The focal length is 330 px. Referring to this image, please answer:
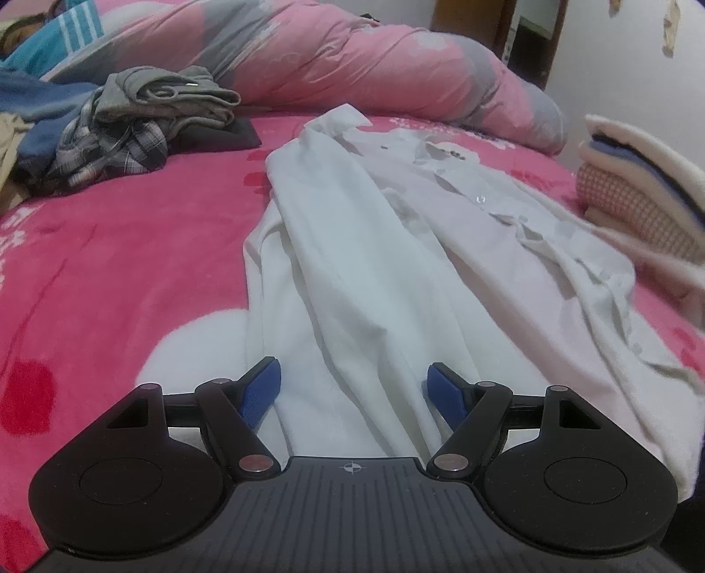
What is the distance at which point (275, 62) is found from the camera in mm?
460

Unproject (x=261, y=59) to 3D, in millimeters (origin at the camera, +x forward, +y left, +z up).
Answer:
(447, 160, 394)

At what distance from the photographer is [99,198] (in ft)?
0.816

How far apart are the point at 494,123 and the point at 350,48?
19.07 inches

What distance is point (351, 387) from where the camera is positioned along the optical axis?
0.140 metres

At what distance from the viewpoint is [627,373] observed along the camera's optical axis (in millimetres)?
181

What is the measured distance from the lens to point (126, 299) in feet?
0.540

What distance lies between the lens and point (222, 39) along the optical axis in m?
0.399

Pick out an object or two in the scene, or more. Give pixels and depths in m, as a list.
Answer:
- white shirt (397, 247): 0.197 m
- pink bed (110, 265): 0.182 m

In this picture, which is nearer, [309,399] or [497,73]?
[309,399]

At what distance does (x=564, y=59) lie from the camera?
1.297 metres

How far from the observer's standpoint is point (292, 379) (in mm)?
142

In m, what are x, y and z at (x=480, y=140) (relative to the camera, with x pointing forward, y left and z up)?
(0.708, -0.307, 0.367)

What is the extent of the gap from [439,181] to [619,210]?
353mm

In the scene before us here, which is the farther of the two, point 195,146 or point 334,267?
point 195,146

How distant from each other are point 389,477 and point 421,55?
76.4cm

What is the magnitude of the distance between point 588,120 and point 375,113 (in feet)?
1.430
